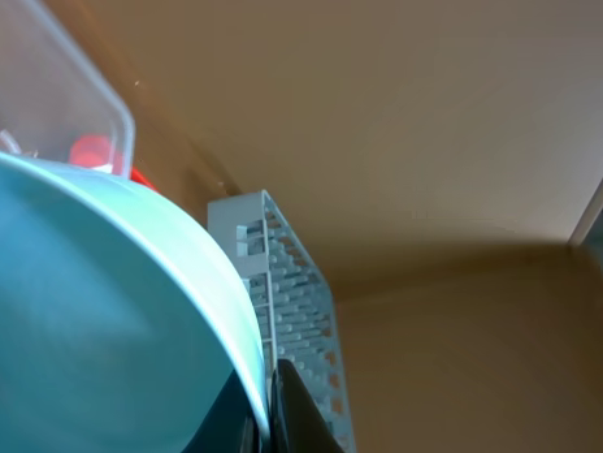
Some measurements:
Input: Find the depth of point (163, 367). Give it in centimeters. Roughly is fine. Return JSON.
Output: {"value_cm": 12}
Input: Which is the more faraway one, point (361, 18) or point (21, 100)? Return JSON.
Output: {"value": "point (361, 18)"}
Input: i need the depth for point (186, 54)
Give it in centimeters. Roughly is fine. Return JSON.
Output: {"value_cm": 57}
